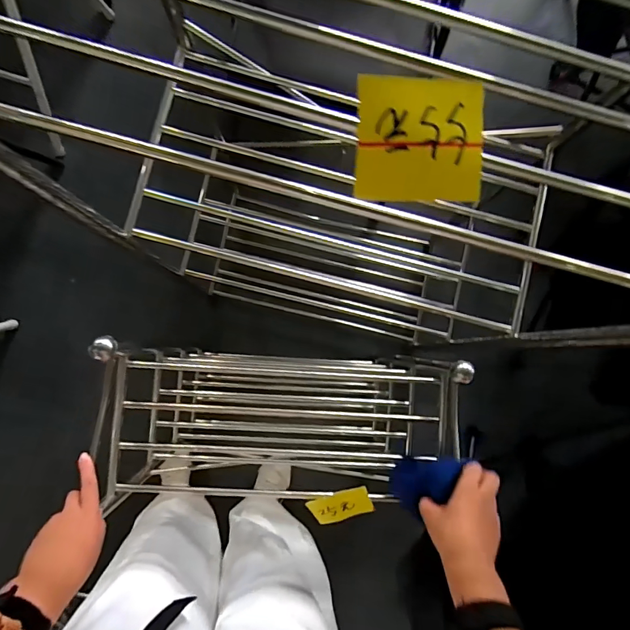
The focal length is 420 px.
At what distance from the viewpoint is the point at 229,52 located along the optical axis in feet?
2.061

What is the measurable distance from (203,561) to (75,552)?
16.89 inches

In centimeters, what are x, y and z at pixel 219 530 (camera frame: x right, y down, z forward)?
(-23.0, 52.0, 101.0)

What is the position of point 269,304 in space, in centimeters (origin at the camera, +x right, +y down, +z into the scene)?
(-12.9, -3.0, 120.2)

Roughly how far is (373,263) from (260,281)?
0.322 m

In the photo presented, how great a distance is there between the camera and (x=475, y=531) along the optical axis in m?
0.476

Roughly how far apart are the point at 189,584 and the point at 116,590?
0.616 ft

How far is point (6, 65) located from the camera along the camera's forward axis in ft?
3.094

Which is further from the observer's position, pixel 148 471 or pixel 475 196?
pixel 148 471

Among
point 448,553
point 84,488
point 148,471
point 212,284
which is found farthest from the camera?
point 212,284

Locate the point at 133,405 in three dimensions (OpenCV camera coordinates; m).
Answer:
(-0.320, 0.160, 0.740)

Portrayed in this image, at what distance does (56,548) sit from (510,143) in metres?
0.811

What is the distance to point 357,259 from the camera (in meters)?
1.182

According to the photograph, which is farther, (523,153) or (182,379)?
(182,379)

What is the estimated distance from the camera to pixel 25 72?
0.982 meters

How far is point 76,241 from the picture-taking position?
1.116 m

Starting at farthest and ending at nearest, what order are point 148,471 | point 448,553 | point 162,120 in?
point 148,471
point 162,120
point 448,553

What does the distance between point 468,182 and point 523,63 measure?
1.291m

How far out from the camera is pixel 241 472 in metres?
1.108

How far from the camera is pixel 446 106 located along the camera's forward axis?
0.981 feet

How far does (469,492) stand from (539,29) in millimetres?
1589

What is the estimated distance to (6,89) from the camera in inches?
38.68

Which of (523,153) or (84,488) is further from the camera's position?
(523,153)
